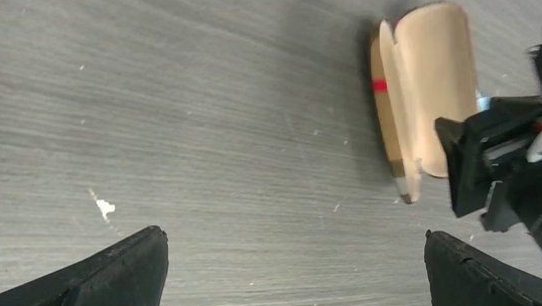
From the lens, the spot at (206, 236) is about 312 millimeters away.
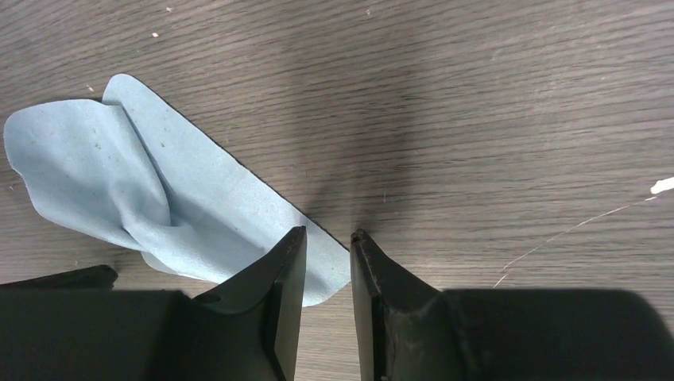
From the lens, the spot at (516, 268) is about 137 millimeters away.
